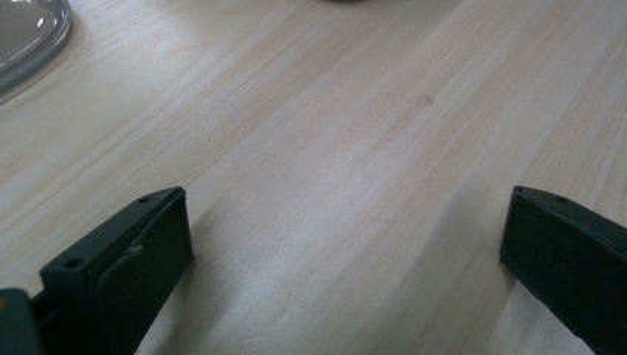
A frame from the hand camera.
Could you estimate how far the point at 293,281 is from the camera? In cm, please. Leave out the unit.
9.3
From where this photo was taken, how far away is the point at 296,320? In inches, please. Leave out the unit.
3.5
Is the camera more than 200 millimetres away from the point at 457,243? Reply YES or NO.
NO
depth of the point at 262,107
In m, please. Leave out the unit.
0.122
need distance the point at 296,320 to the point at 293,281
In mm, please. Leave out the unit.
10
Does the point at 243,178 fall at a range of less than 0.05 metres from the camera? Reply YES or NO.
NO
